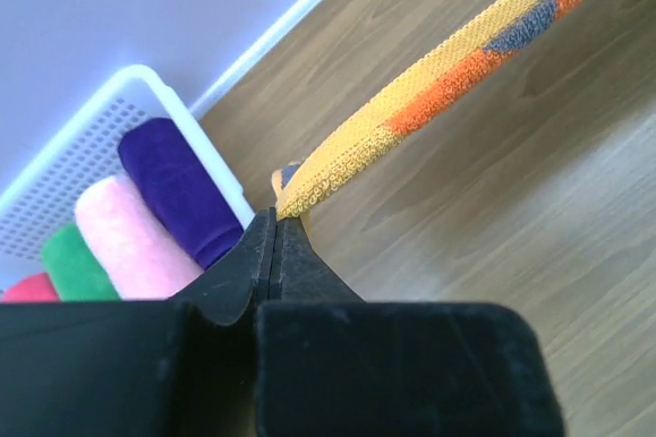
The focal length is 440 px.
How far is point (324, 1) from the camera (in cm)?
50.3
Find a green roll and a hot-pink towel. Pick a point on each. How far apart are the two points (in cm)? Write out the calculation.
Green roll: pixel (78, 277), depth: about 46.4 cm
Hot-pink towel: pixel (146, 266), depth: about 41.7 cm
Gap in the image plane: about 9.1 cm
Depth gap = 46.4 - 41.7 = 4.7 cm
Total distance = sqrt(gap in the image plane^2 + depth gap^2) = sqrt(9.1^2 + 4.7^2) = 10.2 cm
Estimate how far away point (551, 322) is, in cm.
34.7
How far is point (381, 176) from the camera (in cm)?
43.1
